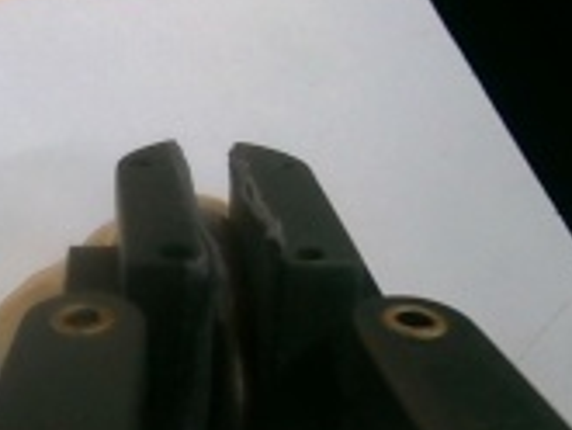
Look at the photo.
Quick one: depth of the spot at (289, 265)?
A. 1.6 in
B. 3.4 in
B.

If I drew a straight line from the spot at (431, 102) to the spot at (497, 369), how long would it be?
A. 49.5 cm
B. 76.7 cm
A.

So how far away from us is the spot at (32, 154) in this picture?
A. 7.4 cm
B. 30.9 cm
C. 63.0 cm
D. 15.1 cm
B.

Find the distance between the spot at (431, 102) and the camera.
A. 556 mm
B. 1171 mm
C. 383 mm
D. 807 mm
A.

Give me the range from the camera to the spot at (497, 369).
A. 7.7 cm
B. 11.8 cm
A.

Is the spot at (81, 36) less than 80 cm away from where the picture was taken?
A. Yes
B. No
A.

